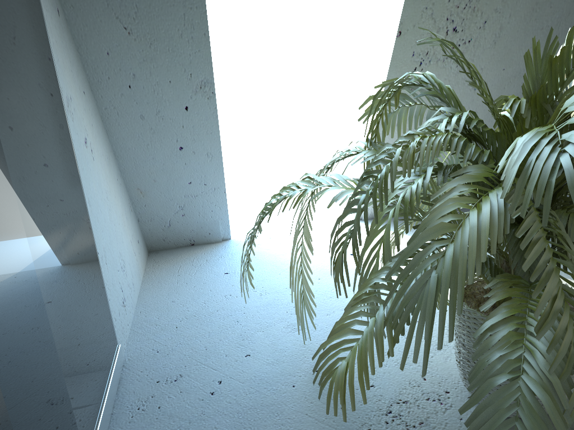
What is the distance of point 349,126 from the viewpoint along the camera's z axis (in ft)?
8.21

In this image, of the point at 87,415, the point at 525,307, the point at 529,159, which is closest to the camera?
the point at 529,159

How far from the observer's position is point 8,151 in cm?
90

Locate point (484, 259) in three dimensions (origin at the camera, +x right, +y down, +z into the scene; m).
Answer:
(0.31, 0.07, 0.78)

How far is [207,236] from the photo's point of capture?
251cm

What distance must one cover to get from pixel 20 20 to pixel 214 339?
1062 millimetres

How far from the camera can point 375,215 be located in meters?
0.88

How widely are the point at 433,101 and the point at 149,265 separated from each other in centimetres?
164

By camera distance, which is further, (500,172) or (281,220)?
(281,220)

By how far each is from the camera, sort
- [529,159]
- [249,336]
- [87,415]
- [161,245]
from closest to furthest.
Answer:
[529,159]
[87,415]
[249,336]
[161,245]

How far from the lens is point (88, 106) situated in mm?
1619

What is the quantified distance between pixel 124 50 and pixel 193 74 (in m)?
0.24

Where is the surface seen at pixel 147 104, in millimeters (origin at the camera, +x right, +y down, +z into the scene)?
(-506, -400, 1798)

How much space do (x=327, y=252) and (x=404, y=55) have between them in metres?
0.91

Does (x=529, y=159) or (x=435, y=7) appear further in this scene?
(x=435, y=7)

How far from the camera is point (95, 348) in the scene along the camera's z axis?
4.19ft

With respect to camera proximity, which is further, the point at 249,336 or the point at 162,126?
the point at 162,126

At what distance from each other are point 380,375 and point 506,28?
4.48 feet

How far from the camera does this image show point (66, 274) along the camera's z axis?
1136 mm

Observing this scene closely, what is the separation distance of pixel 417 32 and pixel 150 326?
143 centimetres

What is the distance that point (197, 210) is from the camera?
2.34 meters

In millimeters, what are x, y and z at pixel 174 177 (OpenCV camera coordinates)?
(-484, -160, 2129)

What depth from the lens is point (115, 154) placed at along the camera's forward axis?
1.95 meters
